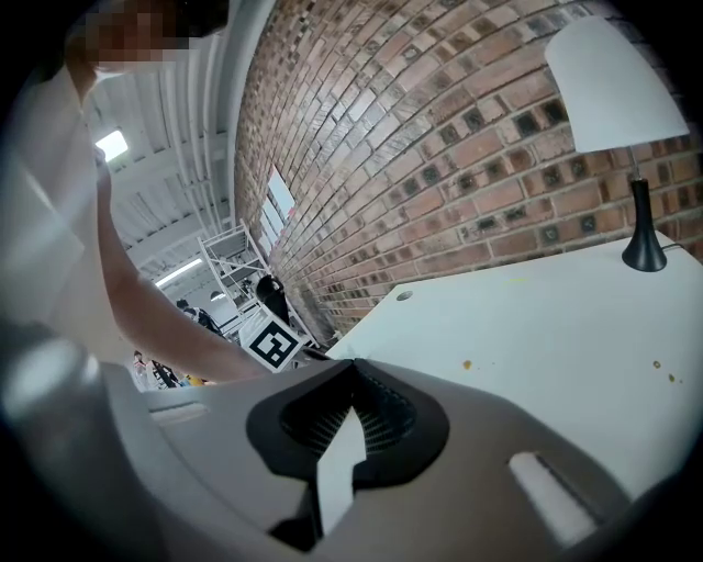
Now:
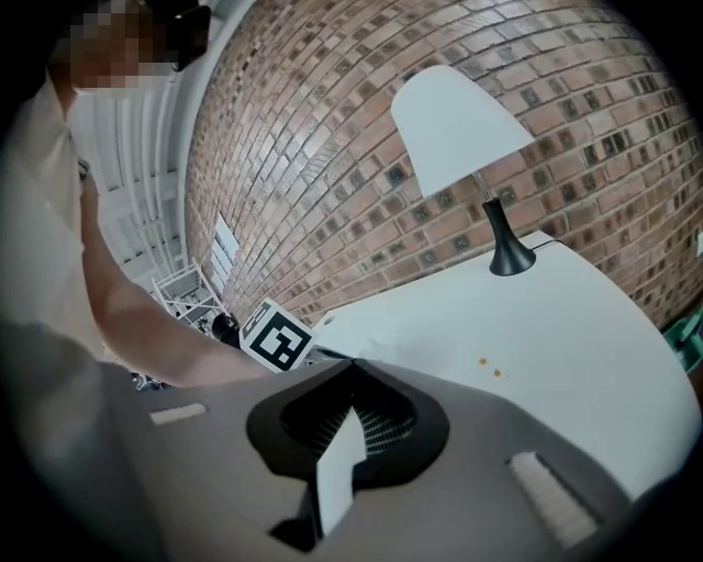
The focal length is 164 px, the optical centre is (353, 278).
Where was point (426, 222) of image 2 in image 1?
[556, 189]
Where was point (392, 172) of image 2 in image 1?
[521, 120]
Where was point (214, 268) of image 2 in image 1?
[263, 229]
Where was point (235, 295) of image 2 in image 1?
[283, 258]
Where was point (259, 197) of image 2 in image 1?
[329, 141]
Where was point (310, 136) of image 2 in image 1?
[408, 67]
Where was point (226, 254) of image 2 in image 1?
[279, 212]
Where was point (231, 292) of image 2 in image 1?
[278, 255]
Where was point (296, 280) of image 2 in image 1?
[362, 244]
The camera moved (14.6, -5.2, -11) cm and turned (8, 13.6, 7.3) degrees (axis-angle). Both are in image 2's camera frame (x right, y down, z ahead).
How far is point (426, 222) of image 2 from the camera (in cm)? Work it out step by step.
Match in image 1: (556, 189)
Lens distortion: too large to triangulate
Estimated depth ≈ 40.5 cm
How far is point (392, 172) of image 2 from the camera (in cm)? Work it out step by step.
Match in image 1: (521, 120)
Lens distortion: too large to triangulate
Estimated depth ≈ 38.4 cm
